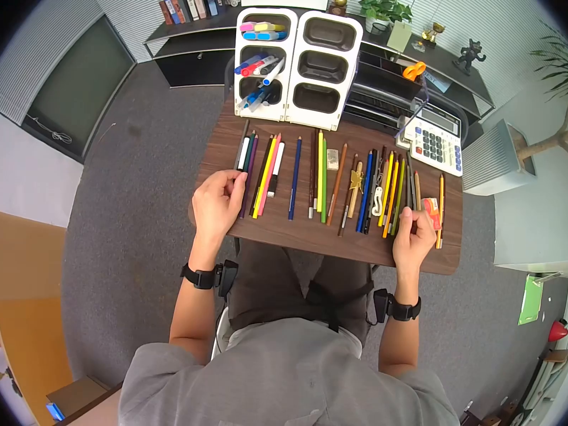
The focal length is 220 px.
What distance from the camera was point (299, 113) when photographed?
1.288 feet

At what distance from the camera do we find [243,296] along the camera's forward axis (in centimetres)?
52.3

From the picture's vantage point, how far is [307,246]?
1.222ft

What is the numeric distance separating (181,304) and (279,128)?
1.281 ft

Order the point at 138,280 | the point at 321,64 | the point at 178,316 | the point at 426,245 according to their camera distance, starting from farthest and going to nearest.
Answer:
the point at 138,280 > the point at 321,64 > the point at 178,316 > the point at 426,245

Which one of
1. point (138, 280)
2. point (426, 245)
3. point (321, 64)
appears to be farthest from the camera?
point (138, 280)

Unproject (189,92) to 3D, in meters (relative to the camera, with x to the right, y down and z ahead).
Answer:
(-0.673, -0.867, 1.283)

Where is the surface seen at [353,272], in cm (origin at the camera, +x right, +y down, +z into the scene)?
(19.6, 16.5, 57.5)

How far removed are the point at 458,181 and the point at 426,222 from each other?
22.8cm

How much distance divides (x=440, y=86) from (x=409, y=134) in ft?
3.425

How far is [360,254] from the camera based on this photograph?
369mm

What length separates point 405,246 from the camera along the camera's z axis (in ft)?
1.033

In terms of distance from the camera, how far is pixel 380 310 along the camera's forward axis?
36.6cm

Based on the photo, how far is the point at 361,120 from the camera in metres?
0.424

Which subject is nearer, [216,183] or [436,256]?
[216,183]

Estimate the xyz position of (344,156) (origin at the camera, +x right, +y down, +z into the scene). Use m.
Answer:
(0.116, -0.112, 0.403)

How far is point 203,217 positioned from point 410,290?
0.380 m

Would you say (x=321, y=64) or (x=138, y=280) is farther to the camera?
(x=138, y=280)

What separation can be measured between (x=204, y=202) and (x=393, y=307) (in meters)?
0.389

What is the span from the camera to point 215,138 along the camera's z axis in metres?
0.424

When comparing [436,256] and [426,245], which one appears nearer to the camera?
[426,245]

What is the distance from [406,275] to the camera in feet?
1.065

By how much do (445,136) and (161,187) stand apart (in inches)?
53.29
